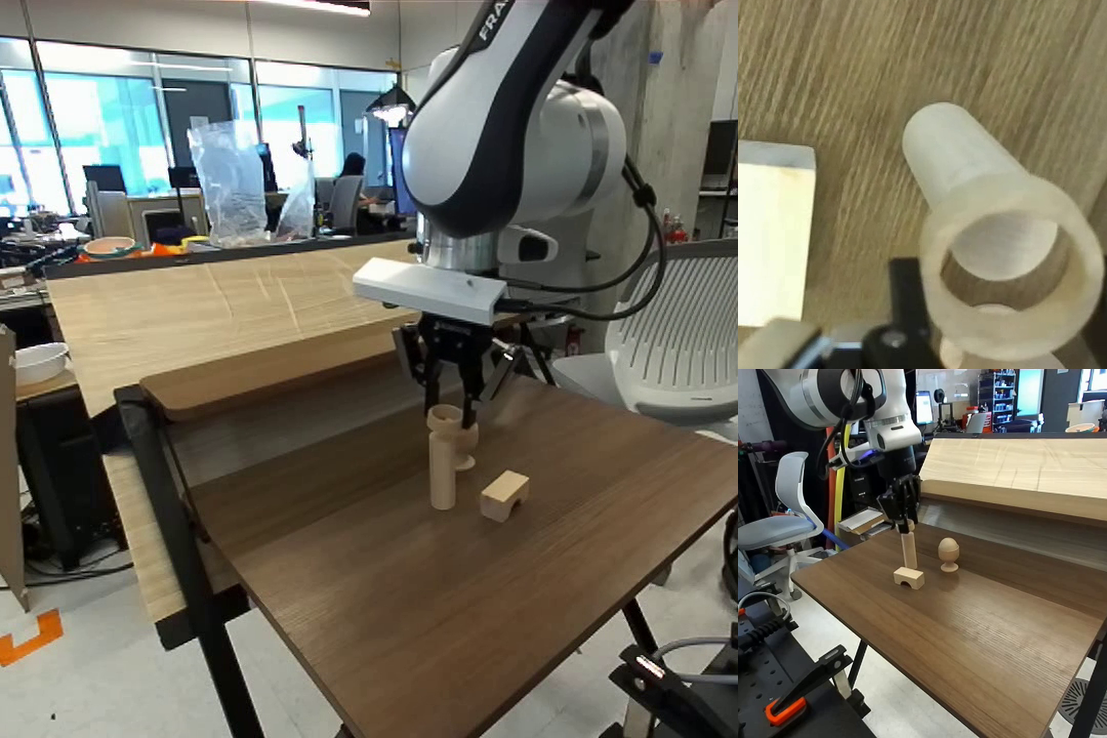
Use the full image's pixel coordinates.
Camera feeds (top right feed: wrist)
The camera is separated from the wooden cylinder @ column 963, row 155 by 8.1 inches.
Between the spot at column 877, row 338 and the spot at column 1071, row 314, the one that lies farther from the camera is the spot at column 1071, row 314.
From the spot at column 1071, row 314 to the wooden cylinder @ column 963, row 155 it is 2.5 inches.
